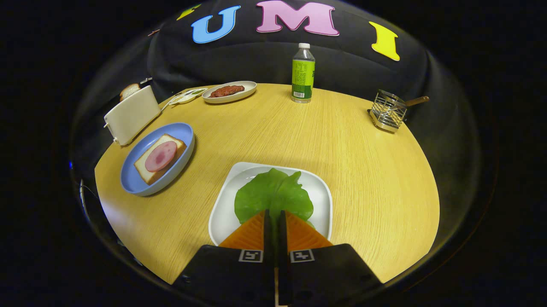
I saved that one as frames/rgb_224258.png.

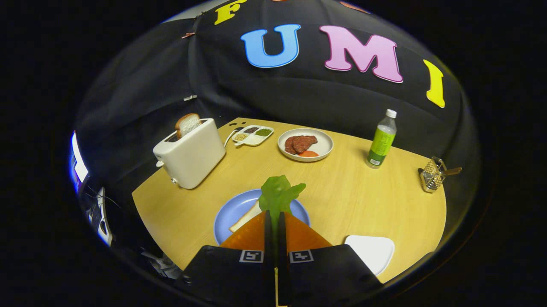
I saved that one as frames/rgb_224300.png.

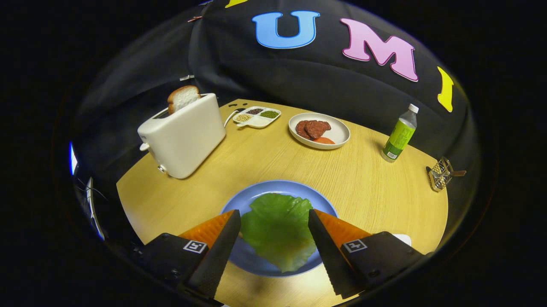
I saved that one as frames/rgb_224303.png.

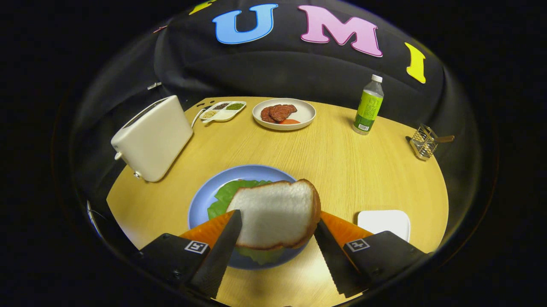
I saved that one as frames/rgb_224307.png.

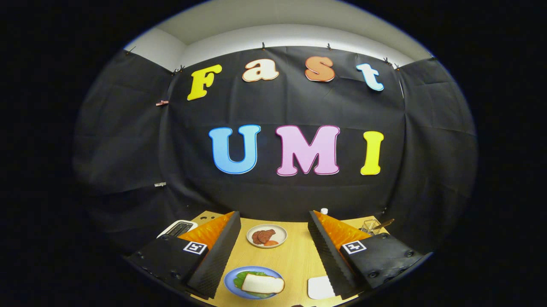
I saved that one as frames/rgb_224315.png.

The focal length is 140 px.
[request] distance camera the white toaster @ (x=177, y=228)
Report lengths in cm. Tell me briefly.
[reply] The depth is 38.8 cm.
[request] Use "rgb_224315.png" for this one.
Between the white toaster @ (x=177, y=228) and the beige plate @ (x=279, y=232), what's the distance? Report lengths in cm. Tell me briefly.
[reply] Best guess: 49.9 cm.
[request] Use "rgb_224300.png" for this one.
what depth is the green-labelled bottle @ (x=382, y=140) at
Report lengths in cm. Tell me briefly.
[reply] The depth is 31.7 cm.
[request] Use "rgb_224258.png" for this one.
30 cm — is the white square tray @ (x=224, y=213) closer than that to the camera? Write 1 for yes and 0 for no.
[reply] 1
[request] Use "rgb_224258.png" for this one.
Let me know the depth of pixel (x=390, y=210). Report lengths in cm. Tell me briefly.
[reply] Around 15.1 cm.
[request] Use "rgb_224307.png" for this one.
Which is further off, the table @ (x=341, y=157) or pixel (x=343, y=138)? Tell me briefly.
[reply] Pixel (x=343, y=138) lies farther out.
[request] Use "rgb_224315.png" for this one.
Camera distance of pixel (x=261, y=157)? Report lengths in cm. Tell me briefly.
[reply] It's about 78.2 cm away.
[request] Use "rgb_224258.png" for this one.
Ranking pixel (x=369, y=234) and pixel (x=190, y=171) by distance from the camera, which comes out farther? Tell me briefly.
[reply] Pixel (x=190, y=171) is the farther one.
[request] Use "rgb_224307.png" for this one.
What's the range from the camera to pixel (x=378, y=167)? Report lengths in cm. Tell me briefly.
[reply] It's about 28.3 cm away.
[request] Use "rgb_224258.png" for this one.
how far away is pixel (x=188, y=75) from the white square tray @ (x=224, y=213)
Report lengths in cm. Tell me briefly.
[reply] Approximately 95.3 cm.
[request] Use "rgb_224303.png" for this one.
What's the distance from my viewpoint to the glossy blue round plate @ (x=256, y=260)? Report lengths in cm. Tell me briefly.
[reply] The camera is 15.8 cm from the glossy blue round plate @ (x=256, y=260).
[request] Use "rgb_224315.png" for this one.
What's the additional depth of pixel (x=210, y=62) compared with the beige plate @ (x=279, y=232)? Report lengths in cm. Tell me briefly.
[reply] My estimate is 12.8 cm.
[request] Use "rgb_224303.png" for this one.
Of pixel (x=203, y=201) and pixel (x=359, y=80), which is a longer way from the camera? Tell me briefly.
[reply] Pixel (x=359, y=80) sits farther back.
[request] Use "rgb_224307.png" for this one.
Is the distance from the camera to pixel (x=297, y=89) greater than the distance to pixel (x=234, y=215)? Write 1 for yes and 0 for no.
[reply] 1
